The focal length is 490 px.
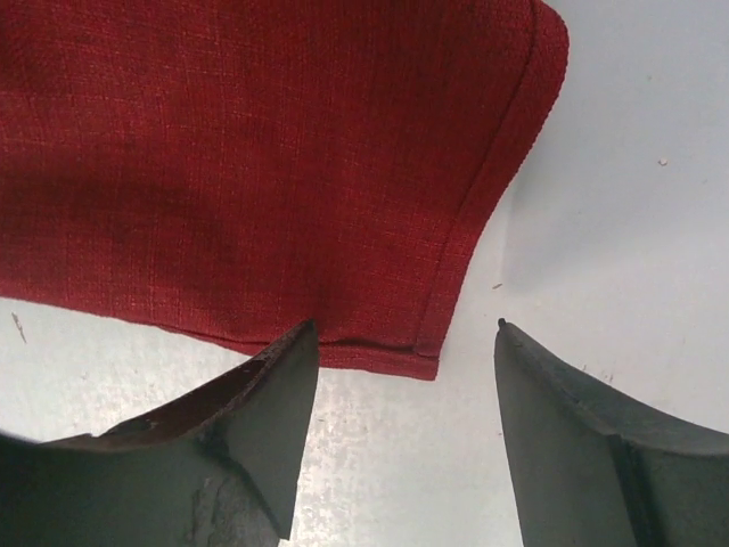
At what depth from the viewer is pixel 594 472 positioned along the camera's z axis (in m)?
0.068

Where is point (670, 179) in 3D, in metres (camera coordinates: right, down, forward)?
(0.093, -0.029, 0.140)

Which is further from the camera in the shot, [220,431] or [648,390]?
[648,390]

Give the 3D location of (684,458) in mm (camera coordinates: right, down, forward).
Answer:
(32, 18, 46)

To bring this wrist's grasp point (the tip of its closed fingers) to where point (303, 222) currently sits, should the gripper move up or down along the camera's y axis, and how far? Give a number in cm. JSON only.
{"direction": "up", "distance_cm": 3.1}

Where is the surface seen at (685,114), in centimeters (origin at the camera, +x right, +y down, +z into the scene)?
(9.3, -4.6, 13.3)

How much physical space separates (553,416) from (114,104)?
0.125m

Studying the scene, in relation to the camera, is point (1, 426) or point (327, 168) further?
point (1, 426)

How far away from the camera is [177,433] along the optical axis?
0.072 meters

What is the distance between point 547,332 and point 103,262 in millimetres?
138

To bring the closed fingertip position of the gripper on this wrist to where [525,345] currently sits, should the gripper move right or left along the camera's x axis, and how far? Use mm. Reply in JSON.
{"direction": "right", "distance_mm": 27}

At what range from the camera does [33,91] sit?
0.125 meters

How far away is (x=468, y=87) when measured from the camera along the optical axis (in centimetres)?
11.8

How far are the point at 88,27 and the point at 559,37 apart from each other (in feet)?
0.356

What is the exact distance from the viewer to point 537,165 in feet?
0.462

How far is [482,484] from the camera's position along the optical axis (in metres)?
0.192

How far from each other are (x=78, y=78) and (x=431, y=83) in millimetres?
85

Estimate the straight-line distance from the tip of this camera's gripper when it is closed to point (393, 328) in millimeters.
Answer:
7

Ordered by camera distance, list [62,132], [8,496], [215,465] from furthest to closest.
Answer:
1. [62,132]
2. [215,465]
3. [8,496]

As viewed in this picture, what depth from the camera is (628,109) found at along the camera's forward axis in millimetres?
133

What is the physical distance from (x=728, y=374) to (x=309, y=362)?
0.504 ft

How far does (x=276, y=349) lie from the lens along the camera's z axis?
12.1 centimetres

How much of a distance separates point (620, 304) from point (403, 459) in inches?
3.86

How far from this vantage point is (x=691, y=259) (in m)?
0.151

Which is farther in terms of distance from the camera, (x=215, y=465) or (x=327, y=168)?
(x=327, y=168)

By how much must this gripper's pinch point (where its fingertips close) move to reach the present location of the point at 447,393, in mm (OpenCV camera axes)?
(17, 26, 26)

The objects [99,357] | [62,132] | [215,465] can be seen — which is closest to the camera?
[215,465]
